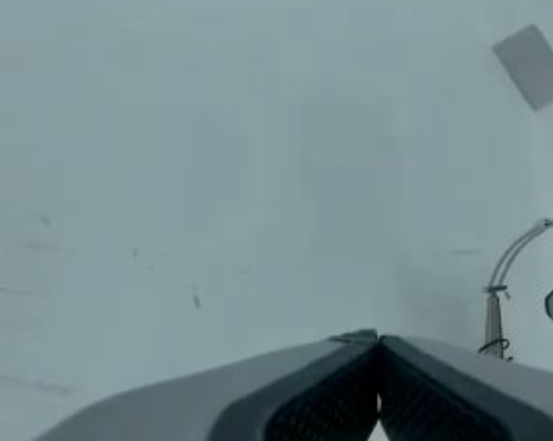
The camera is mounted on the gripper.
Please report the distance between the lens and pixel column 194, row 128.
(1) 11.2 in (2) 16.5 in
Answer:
2
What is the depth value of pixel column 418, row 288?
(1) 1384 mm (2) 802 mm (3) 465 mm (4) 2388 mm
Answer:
3
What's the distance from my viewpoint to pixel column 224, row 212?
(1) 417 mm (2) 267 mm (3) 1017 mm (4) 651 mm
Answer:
1
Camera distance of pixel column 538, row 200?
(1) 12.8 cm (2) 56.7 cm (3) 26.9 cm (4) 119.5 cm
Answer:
2
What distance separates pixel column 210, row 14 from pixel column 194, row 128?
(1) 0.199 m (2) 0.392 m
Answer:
1
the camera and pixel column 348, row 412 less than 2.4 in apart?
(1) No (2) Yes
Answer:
1
